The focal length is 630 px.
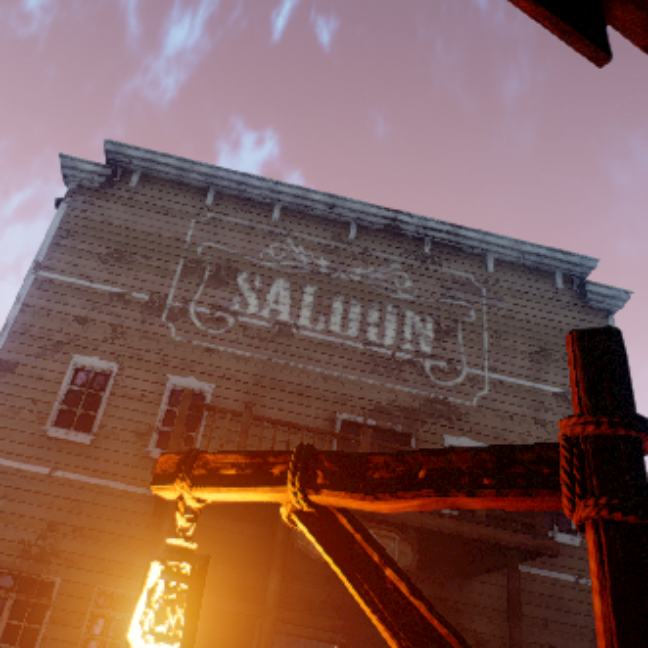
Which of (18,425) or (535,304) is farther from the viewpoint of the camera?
(535,304)

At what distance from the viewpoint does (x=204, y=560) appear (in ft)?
7.24

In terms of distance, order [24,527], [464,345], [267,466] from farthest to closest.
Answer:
[464,345]
[24,527]
[267,466]

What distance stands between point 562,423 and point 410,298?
13709 millimetres

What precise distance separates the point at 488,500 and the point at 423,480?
0.61 feet

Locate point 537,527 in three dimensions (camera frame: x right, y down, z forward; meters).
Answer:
(3.23, 3.05, 10.17)

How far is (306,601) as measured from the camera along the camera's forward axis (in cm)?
1193

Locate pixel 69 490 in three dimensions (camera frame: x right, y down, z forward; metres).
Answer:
(-4.73, 3.03, 11.75)

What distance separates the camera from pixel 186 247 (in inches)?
575

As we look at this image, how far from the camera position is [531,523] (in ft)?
33.6

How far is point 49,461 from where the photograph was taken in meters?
11.9

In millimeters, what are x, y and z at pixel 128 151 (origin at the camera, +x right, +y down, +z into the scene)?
(-4918, -4331, 15073)

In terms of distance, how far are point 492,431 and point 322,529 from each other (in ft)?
42.1

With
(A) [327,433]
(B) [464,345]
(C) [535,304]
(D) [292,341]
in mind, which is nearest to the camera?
(A) [327,433]

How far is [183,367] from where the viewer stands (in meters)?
13.3

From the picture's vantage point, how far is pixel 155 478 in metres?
2.40

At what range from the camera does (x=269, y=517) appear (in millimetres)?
11575

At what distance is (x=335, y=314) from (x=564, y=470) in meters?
13.0

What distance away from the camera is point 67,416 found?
1339cm

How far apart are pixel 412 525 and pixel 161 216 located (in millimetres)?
9232

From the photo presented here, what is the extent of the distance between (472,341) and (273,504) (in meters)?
6.90

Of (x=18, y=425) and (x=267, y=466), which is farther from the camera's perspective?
(x=18, y=425)
